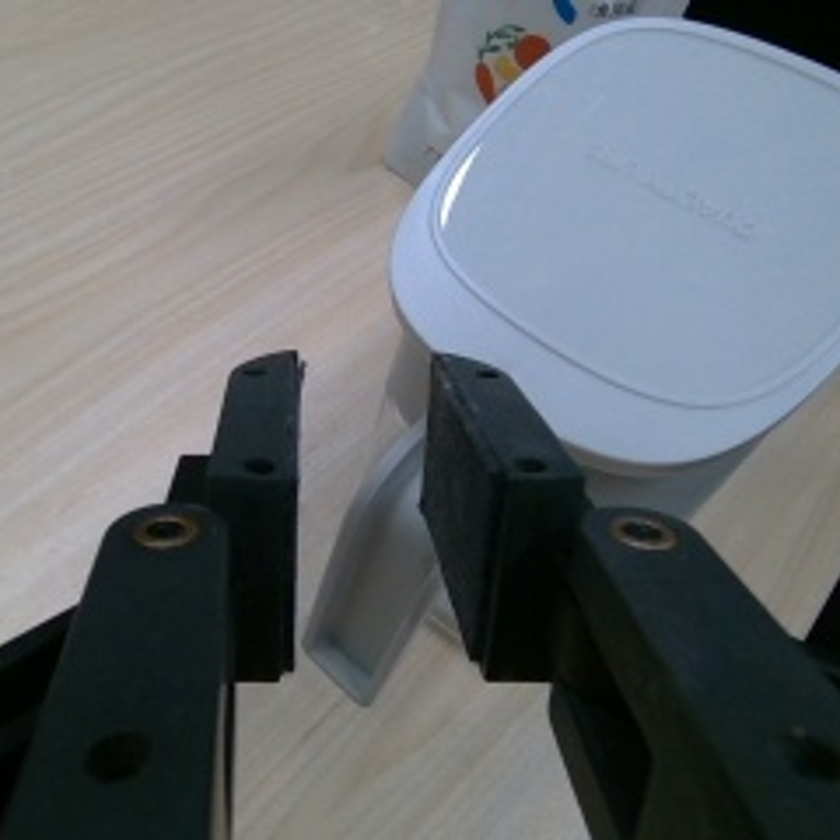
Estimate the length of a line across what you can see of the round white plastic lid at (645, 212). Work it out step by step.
Real span ≈ 7.8 cm
Endpoints: (498, 102), (839, 359)
Apparent span = √((839 - 498)² + (359 - 102)²) = 427 px
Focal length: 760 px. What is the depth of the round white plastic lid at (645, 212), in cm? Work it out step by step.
Depth = focal length · real span / apparent span = 760 · 7.8 / 427 = 13.9 cm
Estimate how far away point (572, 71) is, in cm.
15.1
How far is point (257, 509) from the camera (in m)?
0.080
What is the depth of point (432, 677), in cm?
20.6
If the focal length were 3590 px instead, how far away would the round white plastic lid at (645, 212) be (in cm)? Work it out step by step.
Depth = focal length · real span / apparent span = 3590 · 7.8 / 427 = 65.6 cm
